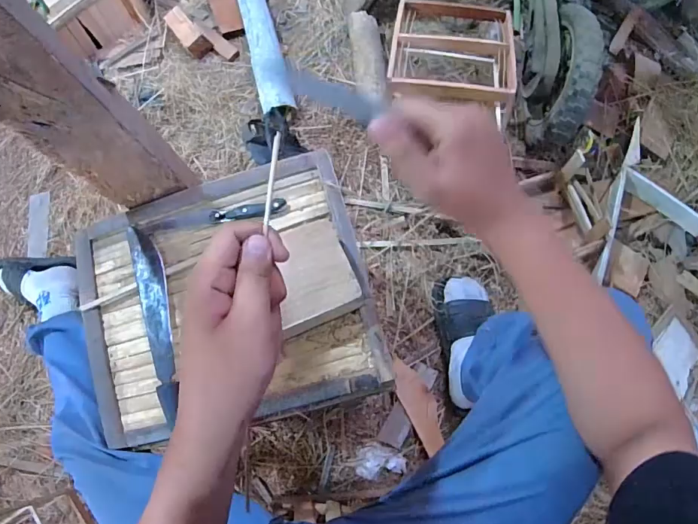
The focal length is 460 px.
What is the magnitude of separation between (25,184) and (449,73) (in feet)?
3.988

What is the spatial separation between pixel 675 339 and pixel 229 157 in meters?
1.134

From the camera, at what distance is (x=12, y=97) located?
1.112 feet

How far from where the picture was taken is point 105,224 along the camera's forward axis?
632 millimetres

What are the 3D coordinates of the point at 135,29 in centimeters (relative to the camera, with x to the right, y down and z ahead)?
(-61.9, -69.5, 114.1)

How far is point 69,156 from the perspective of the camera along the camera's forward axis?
1.531 feet

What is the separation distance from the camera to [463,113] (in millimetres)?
315

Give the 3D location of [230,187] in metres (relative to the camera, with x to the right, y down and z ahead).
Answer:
(-0.168, -0.107, 0.638)

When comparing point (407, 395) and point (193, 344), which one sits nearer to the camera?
point (193, 344)

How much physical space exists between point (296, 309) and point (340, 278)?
63mm

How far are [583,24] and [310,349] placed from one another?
2.760 feet

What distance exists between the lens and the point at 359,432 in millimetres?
857

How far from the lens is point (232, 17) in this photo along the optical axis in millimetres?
1185

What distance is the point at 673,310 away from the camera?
0.894m

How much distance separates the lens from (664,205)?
2.922 feet

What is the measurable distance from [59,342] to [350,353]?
22.66 inches

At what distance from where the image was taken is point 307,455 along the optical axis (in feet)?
2.794

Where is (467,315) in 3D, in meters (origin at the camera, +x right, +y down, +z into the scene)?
(0.232, 0.104, 0.883)

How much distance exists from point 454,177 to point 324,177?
0.338m
